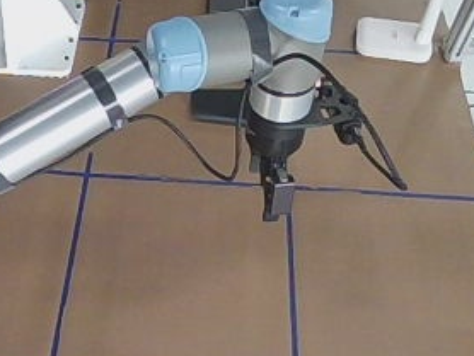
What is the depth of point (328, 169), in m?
1.260
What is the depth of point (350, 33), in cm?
149.4
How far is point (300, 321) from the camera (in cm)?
107.5
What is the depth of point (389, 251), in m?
1.156
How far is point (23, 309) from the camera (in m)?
1.087
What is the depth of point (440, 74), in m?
1.418
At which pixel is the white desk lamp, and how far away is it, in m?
(398, 40), 1.448 m
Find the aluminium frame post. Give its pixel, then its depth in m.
(454, 48), 1.411 m
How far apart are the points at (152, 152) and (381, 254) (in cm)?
48.5
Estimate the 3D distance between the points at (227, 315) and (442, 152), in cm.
58.6
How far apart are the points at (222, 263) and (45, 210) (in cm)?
35.3
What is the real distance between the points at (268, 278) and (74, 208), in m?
0.390
